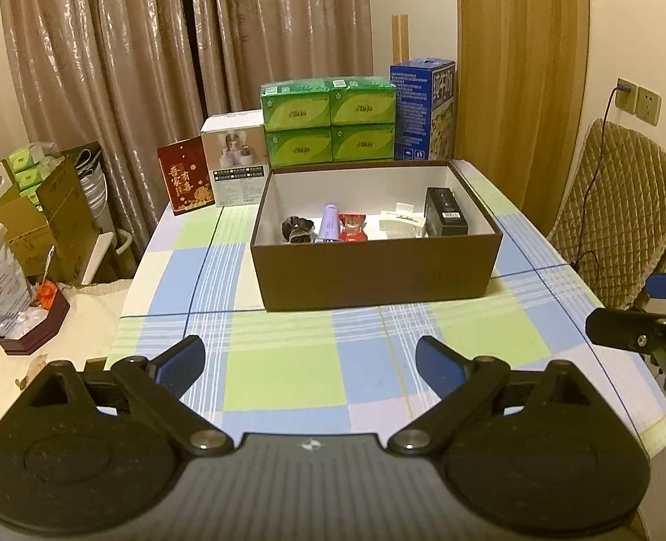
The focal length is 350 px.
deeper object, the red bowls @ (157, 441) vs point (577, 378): not in the image
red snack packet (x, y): (353, 228)
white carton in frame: Y
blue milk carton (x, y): (421, 108)
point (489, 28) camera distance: 65 centimeters
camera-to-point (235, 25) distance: 121 centimeters
